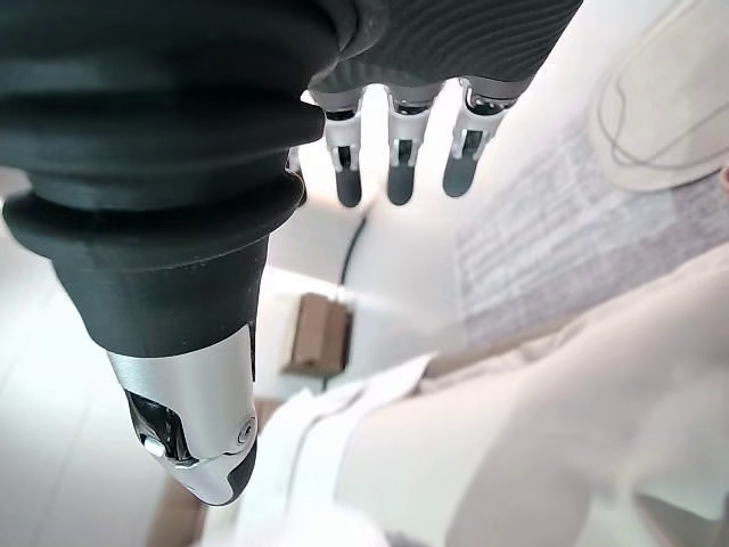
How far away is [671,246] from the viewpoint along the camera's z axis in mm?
656

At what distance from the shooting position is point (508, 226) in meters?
1.09

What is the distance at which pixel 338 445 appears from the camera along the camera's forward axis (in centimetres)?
79.2

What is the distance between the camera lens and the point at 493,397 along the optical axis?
1.508ft

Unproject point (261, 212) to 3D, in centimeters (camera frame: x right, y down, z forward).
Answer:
(-1.5, -1.3, 6.0)

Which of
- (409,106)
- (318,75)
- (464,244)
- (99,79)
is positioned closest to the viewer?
(99,79)

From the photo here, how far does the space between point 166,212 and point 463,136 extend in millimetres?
137

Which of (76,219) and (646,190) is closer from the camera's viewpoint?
(76,219)

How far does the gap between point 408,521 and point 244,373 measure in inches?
20.09

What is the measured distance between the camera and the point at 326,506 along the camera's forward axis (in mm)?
734

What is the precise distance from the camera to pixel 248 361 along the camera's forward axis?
7.7 centimetres

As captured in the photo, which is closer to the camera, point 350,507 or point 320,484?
point 350,507

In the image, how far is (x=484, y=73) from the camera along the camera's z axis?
0.10 meters

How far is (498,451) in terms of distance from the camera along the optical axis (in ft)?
1.32

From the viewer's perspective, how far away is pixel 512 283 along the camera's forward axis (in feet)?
3.32

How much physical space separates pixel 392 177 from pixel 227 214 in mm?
135

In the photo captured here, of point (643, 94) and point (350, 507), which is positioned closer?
point (350, 507)

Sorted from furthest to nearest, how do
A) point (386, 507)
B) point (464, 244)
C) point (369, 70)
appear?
point (464, 244) → point (386, 507) → point (369, 70)

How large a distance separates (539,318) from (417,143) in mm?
873

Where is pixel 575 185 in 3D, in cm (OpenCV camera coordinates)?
(55.9, -26.0, 88.9)

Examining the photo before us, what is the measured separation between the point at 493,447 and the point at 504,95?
0.40 m

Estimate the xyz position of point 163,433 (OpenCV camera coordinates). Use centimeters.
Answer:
(-3.8, 2.9, 7.2)
